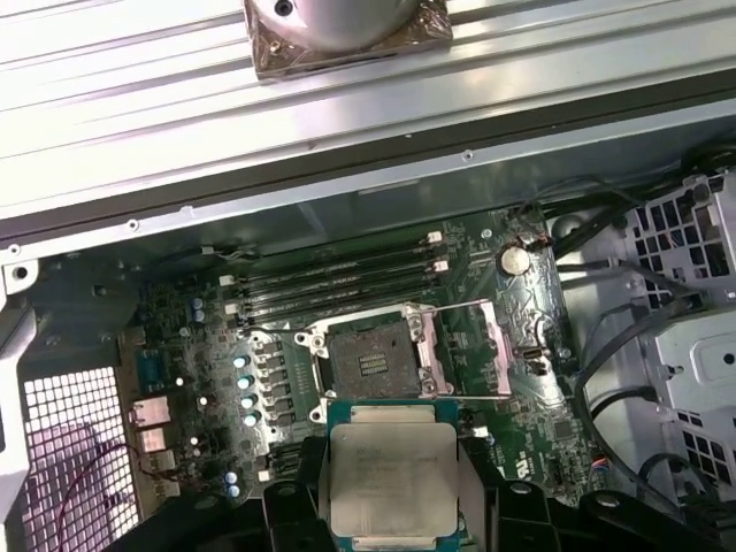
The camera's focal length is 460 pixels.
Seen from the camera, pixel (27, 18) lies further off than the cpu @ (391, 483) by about 219 mm.
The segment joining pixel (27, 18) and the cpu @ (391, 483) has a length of 459 mm.
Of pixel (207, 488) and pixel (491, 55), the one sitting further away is pixel (491, 55).
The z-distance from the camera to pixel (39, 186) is 362 mm.
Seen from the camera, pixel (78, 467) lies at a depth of 241 mm.
